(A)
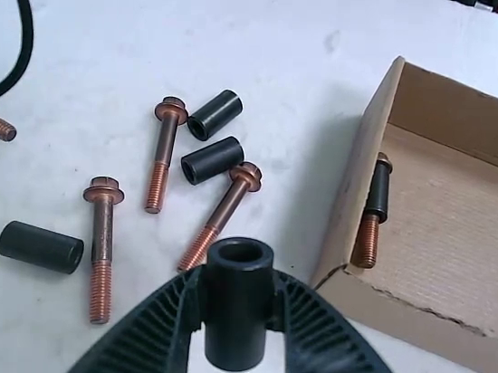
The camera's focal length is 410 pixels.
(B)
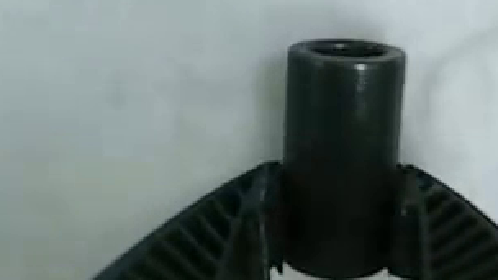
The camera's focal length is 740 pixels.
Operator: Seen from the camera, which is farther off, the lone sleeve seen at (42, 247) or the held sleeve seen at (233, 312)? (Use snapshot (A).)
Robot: the lone sleeve
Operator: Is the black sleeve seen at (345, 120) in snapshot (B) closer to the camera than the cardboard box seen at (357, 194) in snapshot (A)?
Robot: yes
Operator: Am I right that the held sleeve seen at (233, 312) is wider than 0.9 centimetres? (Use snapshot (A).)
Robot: yes
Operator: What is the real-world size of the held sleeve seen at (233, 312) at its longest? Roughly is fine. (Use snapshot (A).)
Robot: roughly 4 centimetres
